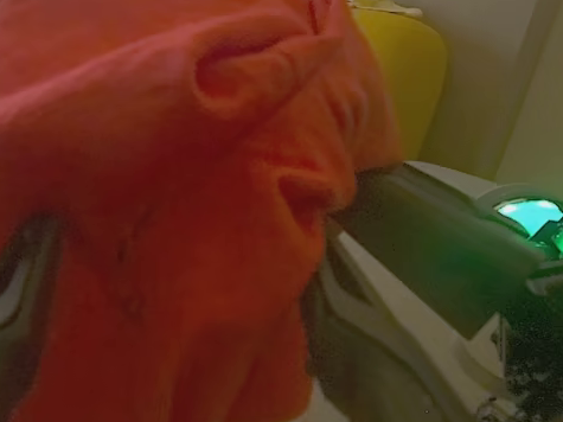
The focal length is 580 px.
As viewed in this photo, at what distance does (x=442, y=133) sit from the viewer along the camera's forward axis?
163.8 centimetres

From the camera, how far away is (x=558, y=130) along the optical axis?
1.72 metres

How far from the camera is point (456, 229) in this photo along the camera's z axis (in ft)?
0.48

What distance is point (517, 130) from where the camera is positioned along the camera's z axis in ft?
5.82

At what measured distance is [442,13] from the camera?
1.58m

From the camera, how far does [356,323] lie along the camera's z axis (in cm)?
8.3

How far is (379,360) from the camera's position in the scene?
0.252 ft

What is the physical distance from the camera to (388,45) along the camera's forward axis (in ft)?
4.65
